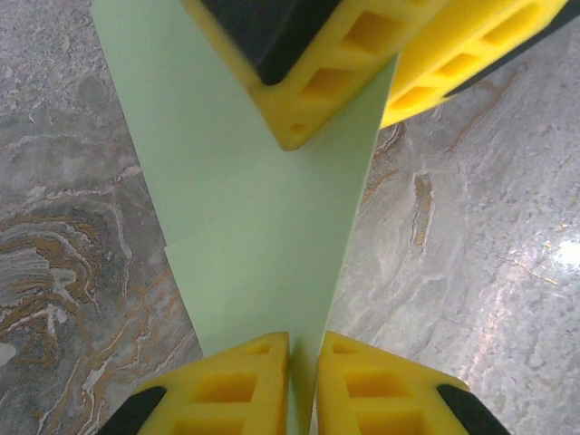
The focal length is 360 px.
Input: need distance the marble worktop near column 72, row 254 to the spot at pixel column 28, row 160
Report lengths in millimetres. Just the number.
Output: 38
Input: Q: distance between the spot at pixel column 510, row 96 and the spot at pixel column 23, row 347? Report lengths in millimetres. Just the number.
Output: 183
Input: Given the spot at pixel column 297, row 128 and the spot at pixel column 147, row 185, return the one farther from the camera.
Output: spot at pixel column 147, row 185
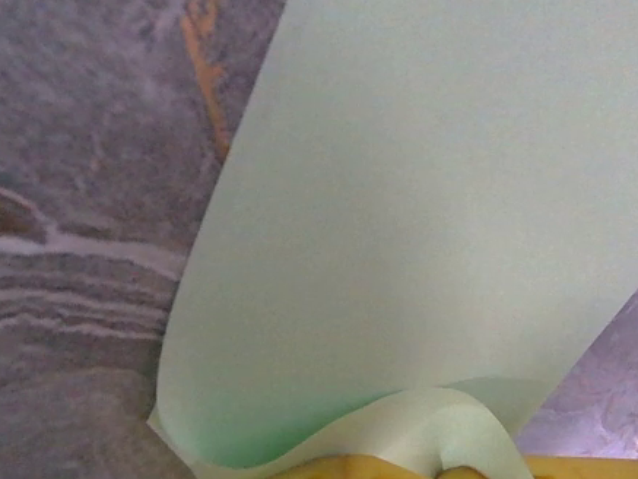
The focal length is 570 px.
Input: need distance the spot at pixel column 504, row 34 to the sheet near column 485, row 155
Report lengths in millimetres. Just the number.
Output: 14
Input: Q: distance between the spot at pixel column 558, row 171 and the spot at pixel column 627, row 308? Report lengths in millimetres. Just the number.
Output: 73
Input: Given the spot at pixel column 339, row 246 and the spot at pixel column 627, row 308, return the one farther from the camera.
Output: spot at pixel column 627, row 308
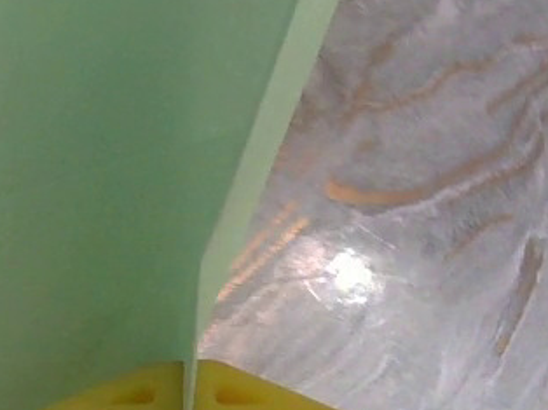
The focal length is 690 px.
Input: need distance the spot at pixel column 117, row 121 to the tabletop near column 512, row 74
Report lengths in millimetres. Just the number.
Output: 81
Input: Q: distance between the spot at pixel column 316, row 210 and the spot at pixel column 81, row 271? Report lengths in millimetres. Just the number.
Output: 41
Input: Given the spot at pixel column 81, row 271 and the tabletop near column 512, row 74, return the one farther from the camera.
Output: tabletop near column 512, row 74
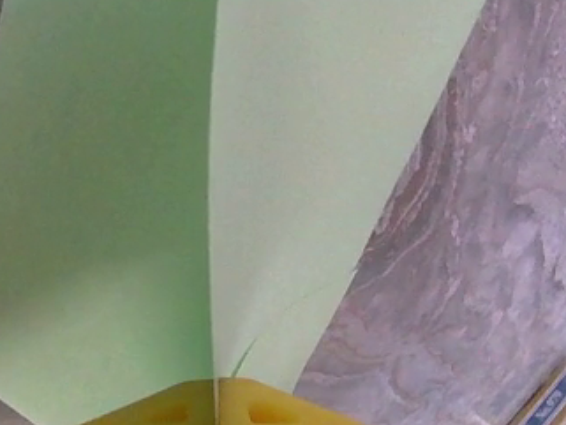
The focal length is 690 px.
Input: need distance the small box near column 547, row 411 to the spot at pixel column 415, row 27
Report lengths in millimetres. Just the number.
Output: 336
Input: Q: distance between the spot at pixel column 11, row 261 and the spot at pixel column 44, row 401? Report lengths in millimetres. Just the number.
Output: 29
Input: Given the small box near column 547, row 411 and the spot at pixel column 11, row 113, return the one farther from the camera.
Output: small box near column 547, row 411
